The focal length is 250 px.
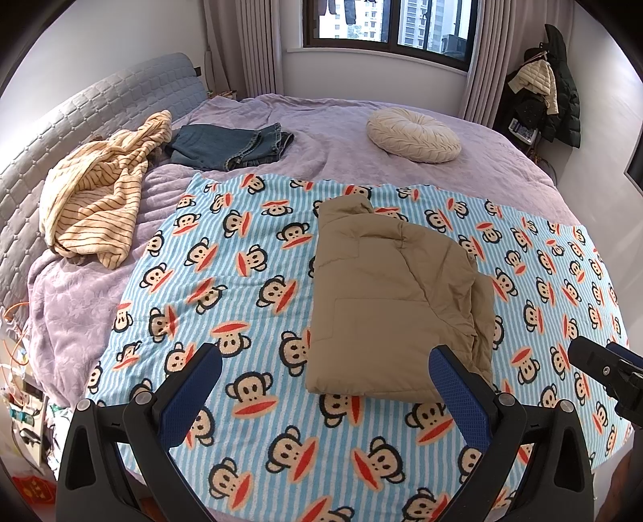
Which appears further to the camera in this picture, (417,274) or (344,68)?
(344,68)

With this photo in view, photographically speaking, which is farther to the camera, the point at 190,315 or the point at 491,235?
the point at 491,235

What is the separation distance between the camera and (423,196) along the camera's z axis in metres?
0.628

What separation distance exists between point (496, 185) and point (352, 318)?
0.802 m

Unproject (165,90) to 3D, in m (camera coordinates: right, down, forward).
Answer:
(-0.832, -0.967, 0.821)

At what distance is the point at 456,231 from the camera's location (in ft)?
1.835

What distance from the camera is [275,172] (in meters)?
0.722

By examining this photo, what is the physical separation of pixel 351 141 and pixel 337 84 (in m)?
1.090

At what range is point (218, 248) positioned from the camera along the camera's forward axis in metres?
0.526

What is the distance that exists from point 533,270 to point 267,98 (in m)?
1.533

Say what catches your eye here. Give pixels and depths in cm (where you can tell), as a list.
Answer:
- lilac cover (334, 133): 91.0 cm
- blue-striped monkey-print blanket (249, 281): 48.2 cm
- crumpled cream striped garment (101, 201)
- dark denim jeans (229, 147): 77.8 cm
- grey quilted headboard (80, 117)
- round cream pleated cushion (414, 135): 70.3 cm

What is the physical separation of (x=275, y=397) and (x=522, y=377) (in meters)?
0.467

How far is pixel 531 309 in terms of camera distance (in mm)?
418

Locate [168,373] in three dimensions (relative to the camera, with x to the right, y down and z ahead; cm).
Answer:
(-27.9, 18.0, 35.5)

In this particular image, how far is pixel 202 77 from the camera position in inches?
52.00

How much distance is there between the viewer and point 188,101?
0.987 meters

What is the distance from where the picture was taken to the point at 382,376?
289 millimetres
